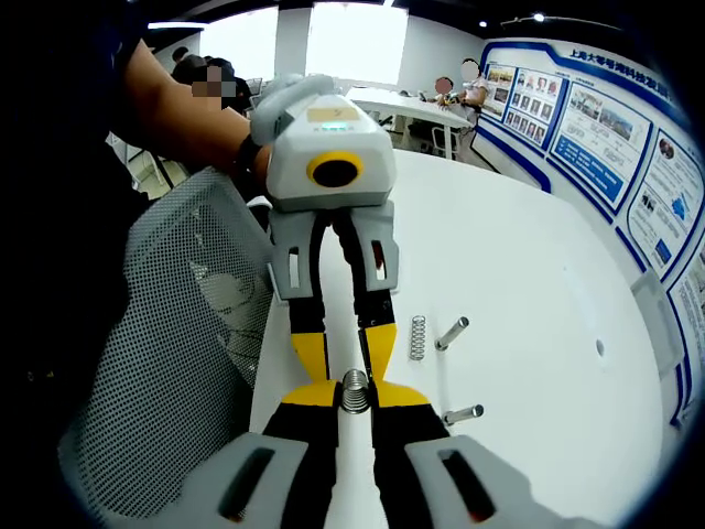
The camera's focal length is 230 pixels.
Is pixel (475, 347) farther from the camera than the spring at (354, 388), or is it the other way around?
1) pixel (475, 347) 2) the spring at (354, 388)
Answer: 1
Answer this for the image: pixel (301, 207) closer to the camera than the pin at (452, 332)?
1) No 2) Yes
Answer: 2
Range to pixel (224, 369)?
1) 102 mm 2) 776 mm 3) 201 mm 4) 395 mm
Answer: 3
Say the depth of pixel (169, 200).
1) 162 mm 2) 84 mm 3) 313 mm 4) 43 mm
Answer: 1
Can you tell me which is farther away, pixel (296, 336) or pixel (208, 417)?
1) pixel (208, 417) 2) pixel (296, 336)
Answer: 1
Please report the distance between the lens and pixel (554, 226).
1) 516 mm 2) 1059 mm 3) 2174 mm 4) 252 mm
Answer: 1
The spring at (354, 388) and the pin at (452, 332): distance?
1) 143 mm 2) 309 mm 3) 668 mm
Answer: 1
